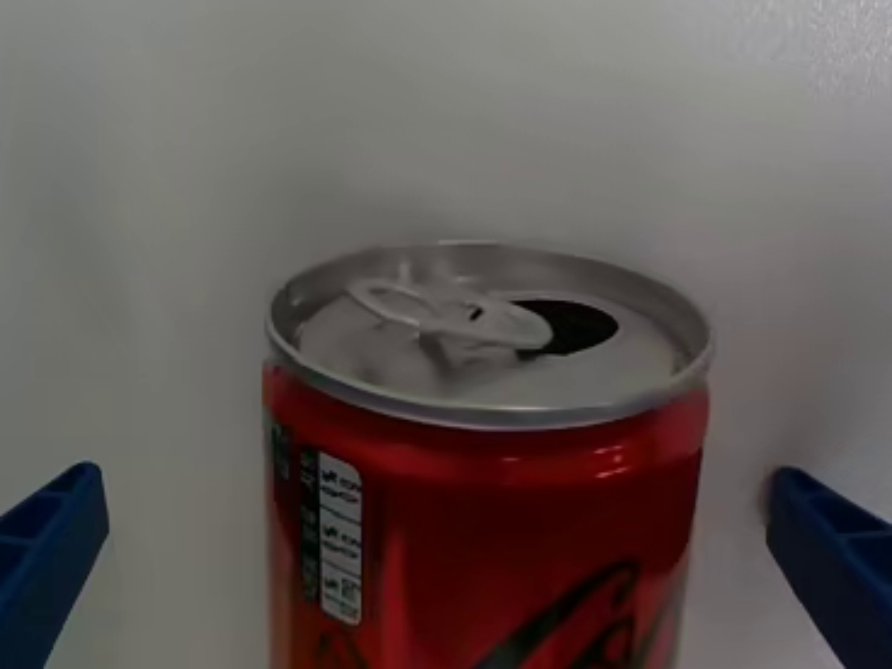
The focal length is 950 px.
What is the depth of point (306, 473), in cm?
9.8
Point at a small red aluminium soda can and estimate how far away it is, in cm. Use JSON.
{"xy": [485, 595], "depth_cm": 9.3}
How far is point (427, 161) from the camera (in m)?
0.137
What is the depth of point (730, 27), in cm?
12.5
